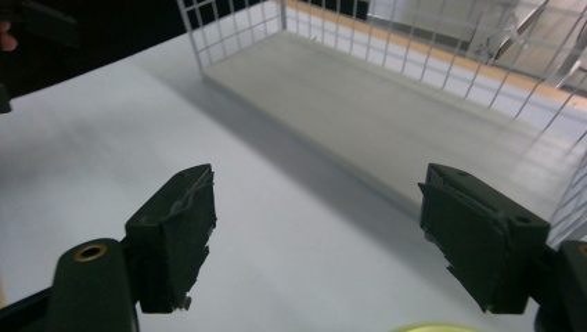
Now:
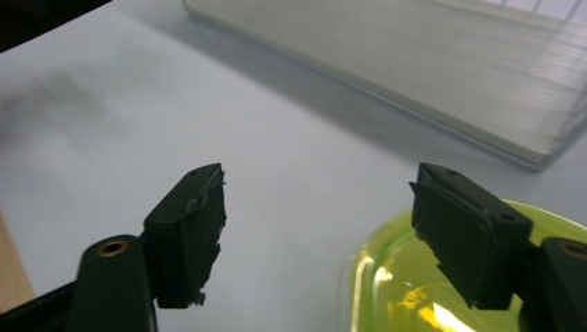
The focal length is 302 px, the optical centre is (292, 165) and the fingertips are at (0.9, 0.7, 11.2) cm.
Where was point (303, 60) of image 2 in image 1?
[305, 139]
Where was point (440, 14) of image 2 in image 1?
[434, 109]
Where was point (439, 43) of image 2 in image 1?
[432, 138]
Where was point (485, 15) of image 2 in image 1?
[473, 116]
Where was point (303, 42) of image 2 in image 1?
[307, 122]
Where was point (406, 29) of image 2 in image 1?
[402, 121]
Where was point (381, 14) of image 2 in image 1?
[380, 102]
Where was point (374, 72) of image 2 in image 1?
[370, 162]
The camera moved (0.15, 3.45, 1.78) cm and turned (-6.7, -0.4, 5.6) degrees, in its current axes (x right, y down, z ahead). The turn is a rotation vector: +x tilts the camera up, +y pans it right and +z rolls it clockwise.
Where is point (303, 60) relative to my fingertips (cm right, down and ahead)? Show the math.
In image 1: (305, 139)
Lens distortion: small
With the camera's turn undone = (305, 139) rotated by (6.7, 0.4, -5.6) degrees = (303, 102)
Parallax in y = 102 - 60 = 42 px
Pixels from centre = 102 - 165 = -63 px
Depth = (focal length * move down - pixels from centre * move ahead) / parallax = (302 * 3.45 - (-63) * 1.78) / 42 = (1041.9 - (-112.14)) / 42 = 1154.04 / 42 = 27.5 cm
Right of the camera = (x - centre x) * depth / focal length = (303 - 292) * 27.5 / 302 = 1.0 cm
Down from the camera = (y - centre y) * depth / focal length = (60 - 165) * 27.5 / 302 = -9.6 cm
Offset = (right, down, depth) - fingertips = (1.0, -9.6, 27.5) - (0.9, 0.7, 11.2) = (0.1, -10.3, 16.3) cm
Would closing now pinch that exact spot? no
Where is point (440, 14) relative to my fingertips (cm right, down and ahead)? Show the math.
In image 1: (434, 109)
Lens distortion: small
With the camera's turn undone = (434, 109) rotated by (6.7, 0.4, -5.6) degrees = (433, 57)
Parallax in y = 57 - 14 = 43 px
Pixels from centre = 57 - 165 = -108 px
Depth = (focal length * move down - pixels from centre * move ahead) / parallax = (302 * 3.45 - (-108) * 1.78) / 43 = (1041.9 - (-192.24)) / 43 = 1234.14 / 43 = 28.7 cm
Right of the camera ~ 14.2 cm
Down from the camera ~ -14.6 cm
Offset = (right, down, depth) - fingertips = (14.2, -14.6, 28.7) - (0.9, 0.7, 11.2) = (13.3, -15.3, 17.5) cm
Would closing now pinch that exact spot? no
